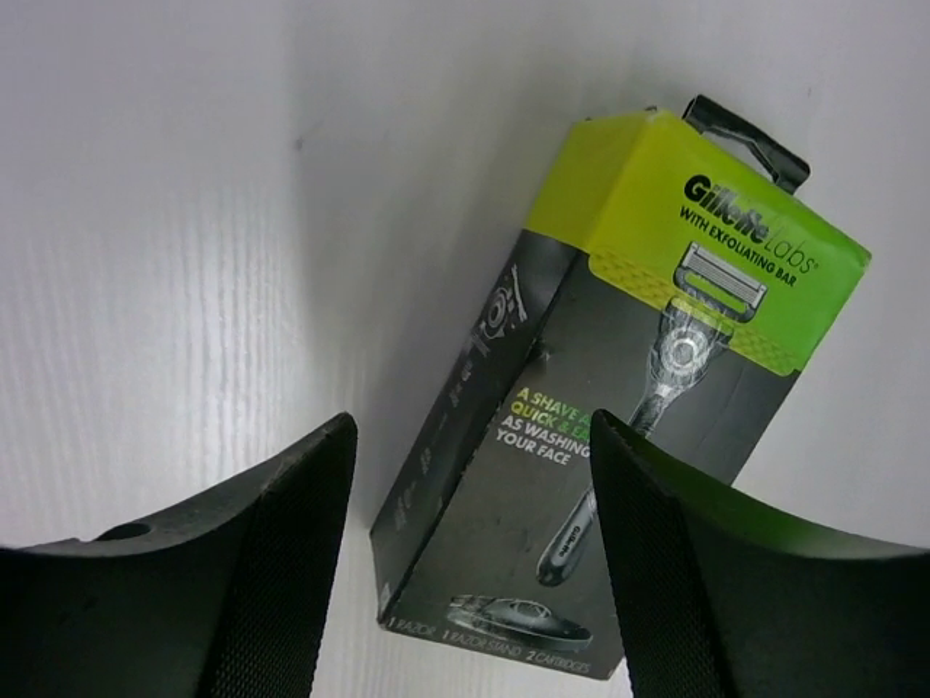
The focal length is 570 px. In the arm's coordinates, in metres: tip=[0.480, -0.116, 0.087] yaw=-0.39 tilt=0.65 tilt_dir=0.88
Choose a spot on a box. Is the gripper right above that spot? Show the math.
Box: pixel (670, 290)
Where the gripper would land: (426, 352)
Error right in the image ≈ 0.067 m
Error up in the image ≈ 0.030 m
Image right, in the arm's axes = (cos(yaw), sin(yaw)) = (cos(-0.39), sin(-0.39)) = (0.925, -0.380)
Image up, in the arm's axes = (-sin(yaw), cos(yaw)) = (0.380, 0.925)
Move = error right × image right + error up × image up = 0.067 × (0.925, -0.380) + 0.030 × (0.380, 0.925) = (0.073, 0.002) m
New position = tip + move = (0.480, -0.116) + (0.073, 0.002) = (0.553, -0.114) m
Length of the move = √(0.073² + 0.002²) = 0.073 m
Lined up (within 0.02 m)? 0.073 ≥ 0.02, so no
